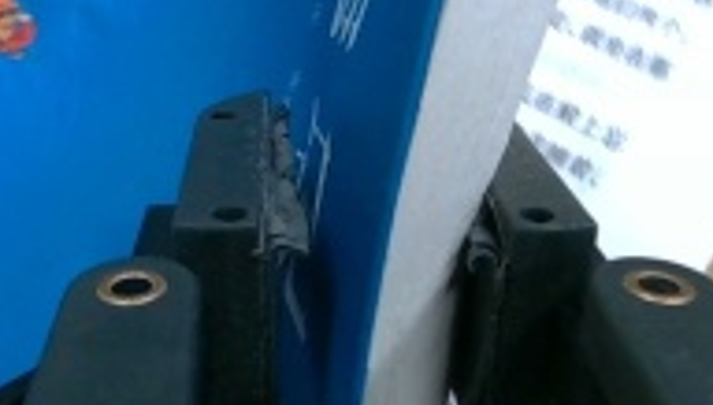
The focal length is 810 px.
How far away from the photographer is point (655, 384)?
6.2 centimetres

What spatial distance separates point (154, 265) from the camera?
0.08m

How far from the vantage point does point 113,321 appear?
0.07 metres

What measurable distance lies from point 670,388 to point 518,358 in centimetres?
2.3

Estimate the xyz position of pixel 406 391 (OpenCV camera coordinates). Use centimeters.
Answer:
(0.5, 1.9, 8.3)

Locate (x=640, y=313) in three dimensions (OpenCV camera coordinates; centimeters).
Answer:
(2.4, 1.0, 7.1)

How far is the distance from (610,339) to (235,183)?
0.132ft

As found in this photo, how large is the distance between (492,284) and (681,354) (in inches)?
0.81

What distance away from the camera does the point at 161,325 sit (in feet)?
0.22

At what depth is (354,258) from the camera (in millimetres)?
81

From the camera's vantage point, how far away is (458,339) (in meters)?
0.09

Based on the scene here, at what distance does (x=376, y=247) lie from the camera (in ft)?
0.25

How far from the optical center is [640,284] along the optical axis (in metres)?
0.08

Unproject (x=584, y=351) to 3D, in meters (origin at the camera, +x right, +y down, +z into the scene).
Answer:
(0.021, 0.014, 0.075)

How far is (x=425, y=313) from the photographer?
83 mm
